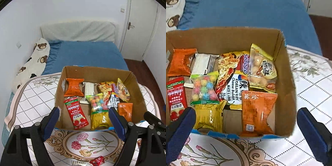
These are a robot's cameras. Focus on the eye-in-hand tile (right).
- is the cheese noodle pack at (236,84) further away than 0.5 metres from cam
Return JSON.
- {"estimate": false}
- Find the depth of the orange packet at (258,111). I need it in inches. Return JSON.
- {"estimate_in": 10.6}
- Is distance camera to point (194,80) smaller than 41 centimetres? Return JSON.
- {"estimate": true}
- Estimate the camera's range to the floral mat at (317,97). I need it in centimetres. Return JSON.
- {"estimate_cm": 32.1}
